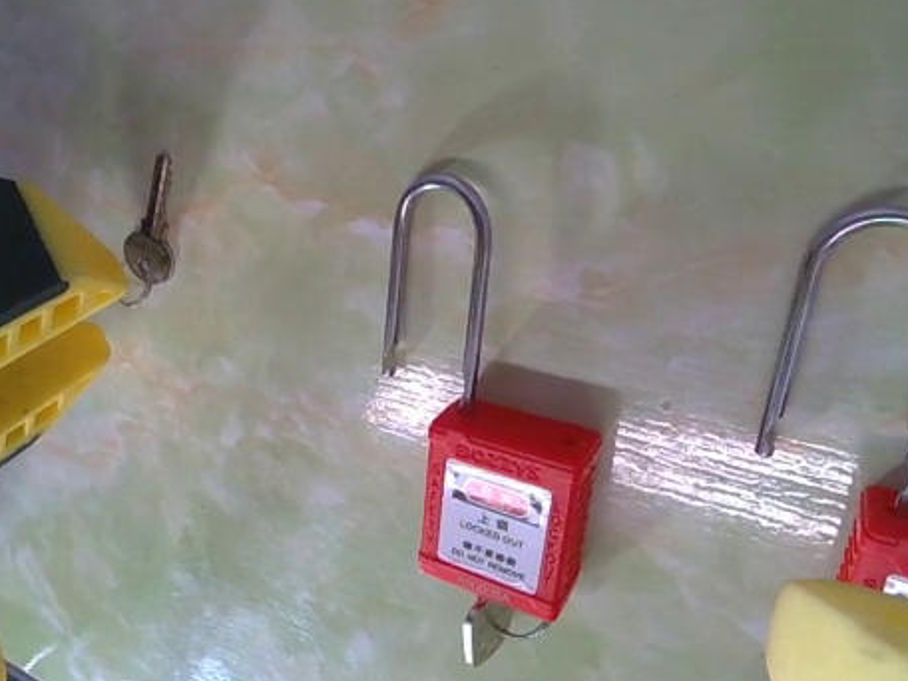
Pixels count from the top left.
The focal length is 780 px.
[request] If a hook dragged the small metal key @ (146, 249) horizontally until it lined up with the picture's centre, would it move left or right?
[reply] right
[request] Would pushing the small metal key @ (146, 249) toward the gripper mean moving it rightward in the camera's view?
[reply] yes
